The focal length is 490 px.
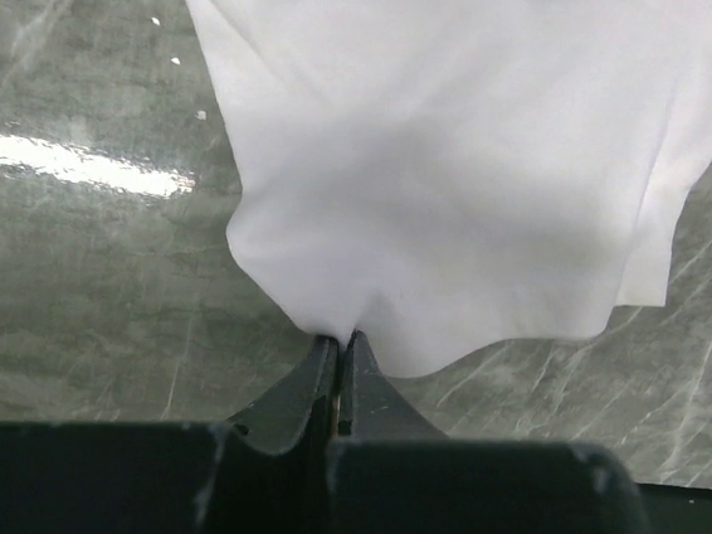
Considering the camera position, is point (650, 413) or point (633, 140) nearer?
point (633, 140)

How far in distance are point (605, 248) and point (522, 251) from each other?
0.03 m

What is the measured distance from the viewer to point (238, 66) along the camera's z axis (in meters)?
0.14

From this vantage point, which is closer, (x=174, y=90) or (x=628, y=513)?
(x=628, y=513)

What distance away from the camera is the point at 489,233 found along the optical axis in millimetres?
168

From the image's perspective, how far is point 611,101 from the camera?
0.524 ft

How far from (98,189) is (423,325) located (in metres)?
0.11

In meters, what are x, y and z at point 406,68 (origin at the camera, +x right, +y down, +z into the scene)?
(0.015, -0.059, 0.148)

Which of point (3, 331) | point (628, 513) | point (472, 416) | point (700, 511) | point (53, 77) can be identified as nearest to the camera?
point (628, 513)

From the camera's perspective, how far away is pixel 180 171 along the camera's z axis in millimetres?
151

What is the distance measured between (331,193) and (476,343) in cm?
8.1

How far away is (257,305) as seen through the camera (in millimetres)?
170

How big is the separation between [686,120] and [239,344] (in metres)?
0.17

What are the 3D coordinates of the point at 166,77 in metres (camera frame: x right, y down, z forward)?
(-0.054, -0.054, 0.141)

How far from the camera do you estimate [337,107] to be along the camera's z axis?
0.489 feet

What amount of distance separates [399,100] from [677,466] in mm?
235

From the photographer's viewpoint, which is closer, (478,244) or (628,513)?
(628,513)

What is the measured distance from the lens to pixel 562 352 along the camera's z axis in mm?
203

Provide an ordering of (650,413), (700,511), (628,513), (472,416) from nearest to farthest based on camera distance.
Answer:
(628,513) → (472,416) → (650,413) → (700,511)

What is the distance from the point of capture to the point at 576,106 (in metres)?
0.16

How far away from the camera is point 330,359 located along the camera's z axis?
0.380 ft

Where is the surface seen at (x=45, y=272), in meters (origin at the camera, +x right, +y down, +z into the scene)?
(-0.096, 0.002, 0.154)

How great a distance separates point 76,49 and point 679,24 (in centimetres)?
18.3
